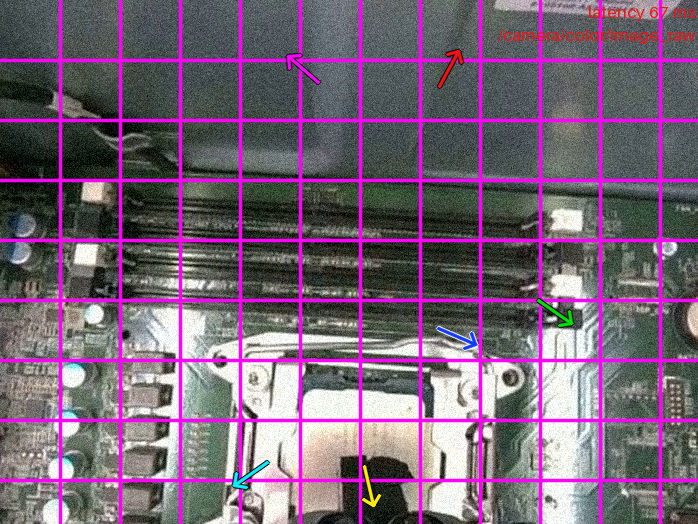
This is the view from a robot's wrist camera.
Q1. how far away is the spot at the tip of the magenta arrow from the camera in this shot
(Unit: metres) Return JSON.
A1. {"result_m": 0.130}

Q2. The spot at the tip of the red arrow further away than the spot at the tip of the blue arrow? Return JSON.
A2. {"result": false}

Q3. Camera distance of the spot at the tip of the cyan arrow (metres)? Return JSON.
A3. {"result_m": 0.184}

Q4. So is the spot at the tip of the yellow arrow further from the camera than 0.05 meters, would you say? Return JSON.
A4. {"result": true}

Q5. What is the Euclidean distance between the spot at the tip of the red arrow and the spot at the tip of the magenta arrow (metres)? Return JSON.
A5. {"result_m": 0.037}

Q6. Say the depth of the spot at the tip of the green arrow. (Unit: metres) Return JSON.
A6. {"result_m": 0.181}

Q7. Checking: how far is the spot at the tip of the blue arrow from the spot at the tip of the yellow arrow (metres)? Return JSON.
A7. {"result_m": 0.079}

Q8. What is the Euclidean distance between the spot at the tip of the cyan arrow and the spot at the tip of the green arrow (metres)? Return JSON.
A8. {"result_m": 0.114}

